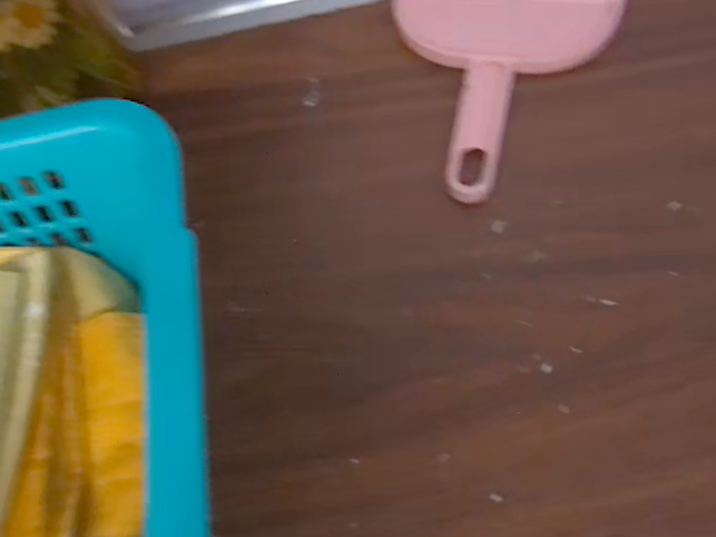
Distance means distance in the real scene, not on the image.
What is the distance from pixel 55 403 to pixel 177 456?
77 millimetres

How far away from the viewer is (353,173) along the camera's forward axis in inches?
15.31

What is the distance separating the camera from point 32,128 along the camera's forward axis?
0.865 feet

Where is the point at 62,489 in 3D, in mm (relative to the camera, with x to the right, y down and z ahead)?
(-102, 71, 245)

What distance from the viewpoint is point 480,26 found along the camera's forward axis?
419mm

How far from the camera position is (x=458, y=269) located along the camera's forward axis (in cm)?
35.5

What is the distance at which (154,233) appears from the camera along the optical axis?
0.818 ft

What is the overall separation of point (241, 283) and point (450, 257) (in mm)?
100

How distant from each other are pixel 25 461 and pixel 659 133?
1.058 feet

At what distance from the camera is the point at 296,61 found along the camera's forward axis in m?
0.434

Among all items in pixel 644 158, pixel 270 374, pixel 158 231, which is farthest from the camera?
pixel 644 158

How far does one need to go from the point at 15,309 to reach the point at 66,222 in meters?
0.044

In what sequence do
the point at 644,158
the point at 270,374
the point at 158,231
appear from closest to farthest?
1. the point at 158,231
2. the point at 270,374
3. the point at 644,158

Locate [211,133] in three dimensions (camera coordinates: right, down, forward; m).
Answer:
(-0.083, -0.069, 0.411)

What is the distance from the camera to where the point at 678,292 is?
345mm

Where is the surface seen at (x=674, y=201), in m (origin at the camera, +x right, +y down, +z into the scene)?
(0.143, -0.028, 0.369)

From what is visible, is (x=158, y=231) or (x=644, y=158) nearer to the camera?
(x=158, y=231)

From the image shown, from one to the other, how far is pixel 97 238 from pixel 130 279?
23mm

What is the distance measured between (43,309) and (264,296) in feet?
0.376

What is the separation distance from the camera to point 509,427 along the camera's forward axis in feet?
1.035

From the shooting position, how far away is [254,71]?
433 mm
